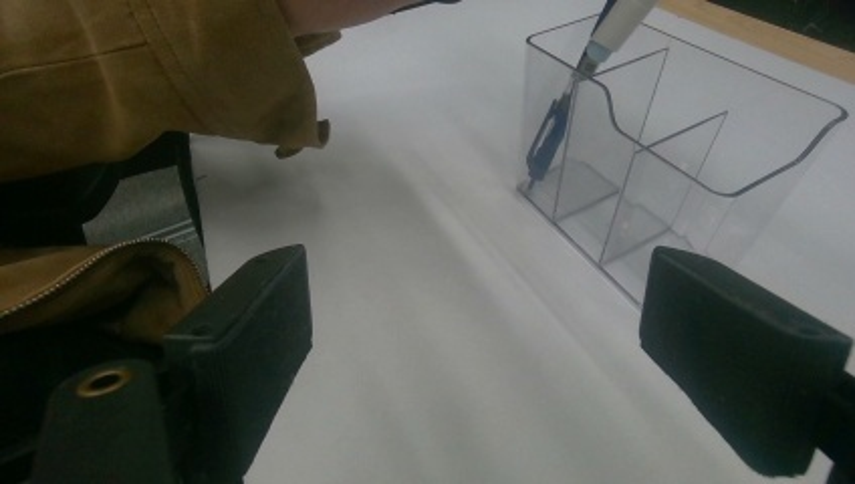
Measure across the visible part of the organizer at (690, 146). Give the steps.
Real size ≈ 13.7 cm
Edge pixels: (528, 50), (764, 223)
Size in the image = √((764 - 528)² + (223 - 50)²) = 293 px
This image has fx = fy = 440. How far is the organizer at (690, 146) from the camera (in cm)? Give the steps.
Depth = focal length × real size / size in the image = 440 × 13.7 / 293 = 20.6 cm
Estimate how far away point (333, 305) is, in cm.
24.8
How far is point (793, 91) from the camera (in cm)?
17.9
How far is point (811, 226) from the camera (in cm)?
25.8
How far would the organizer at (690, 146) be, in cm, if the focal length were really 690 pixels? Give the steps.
Depth = focal length × real size / size in the image = 690 × 13.7 / 293 = 32.3 cm
